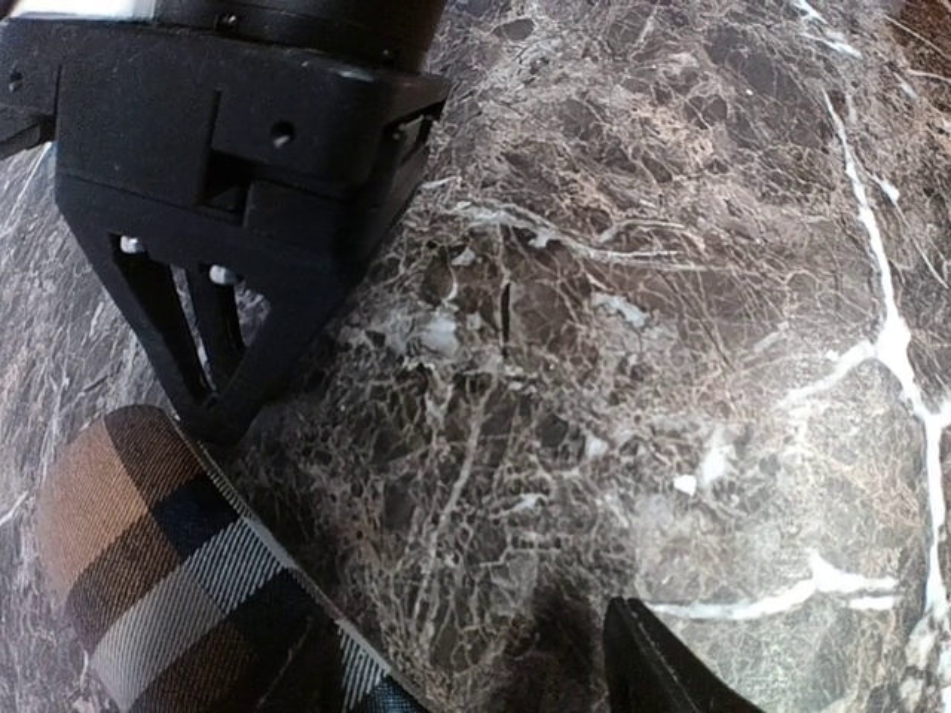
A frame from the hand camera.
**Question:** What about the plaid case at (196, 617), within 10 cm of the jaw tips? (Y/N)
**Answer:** Y.

